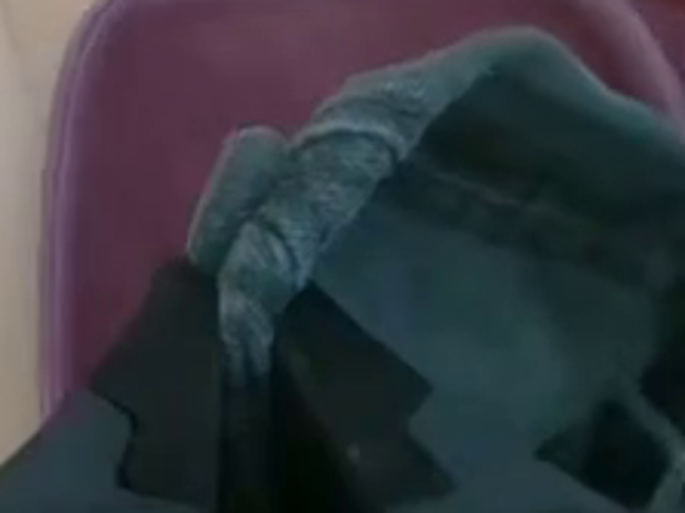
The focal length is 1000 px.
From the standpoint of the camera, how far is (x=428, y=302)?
0.484ft

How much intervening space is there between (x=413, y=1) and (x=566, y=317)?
12.4 cm

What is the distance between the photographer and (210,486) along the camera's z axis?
0.063 m

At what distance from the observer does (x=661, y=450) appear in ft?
0.599

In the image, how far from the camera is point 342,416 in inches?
2.89

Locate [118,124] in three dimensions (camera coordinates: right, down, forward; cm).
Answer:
(-5.6, -3.3, 24.2)

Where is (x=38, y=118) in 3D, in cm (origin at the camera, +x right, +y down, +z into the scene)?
(-8.5, -3.8, 26.6)

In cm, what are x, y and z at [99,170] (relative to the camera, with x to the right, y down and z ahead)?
(-6.0, -2.1, 24.0)

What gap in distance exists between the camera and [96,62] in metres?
0.243

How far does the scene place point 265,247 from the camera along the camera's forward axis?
0.098 m

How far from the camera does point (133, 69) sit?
0.804ft

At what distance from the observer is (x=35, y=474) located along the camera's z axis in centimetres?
6.1

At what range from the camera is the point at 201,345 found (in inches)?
3.25
